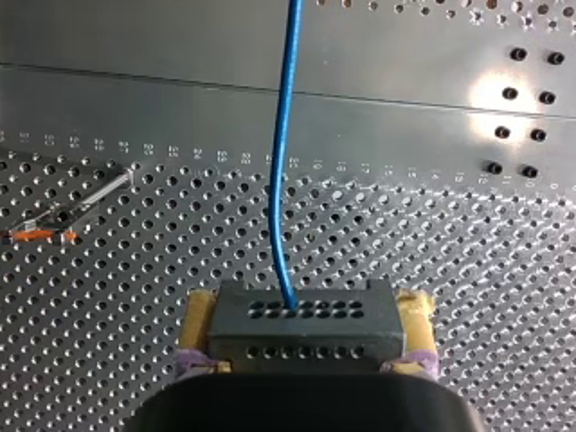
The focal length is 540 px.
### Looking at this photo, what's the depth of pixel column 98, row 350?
19.8 inches

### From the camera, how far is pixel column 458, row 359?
19.8 inches

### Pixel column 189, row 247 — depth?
18.7 inches

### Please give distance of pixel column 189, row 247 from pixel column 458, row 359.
10.6 inches

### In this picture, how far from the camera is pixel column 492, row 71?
16.9 inches

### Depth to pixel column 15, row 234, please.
12.0 inches

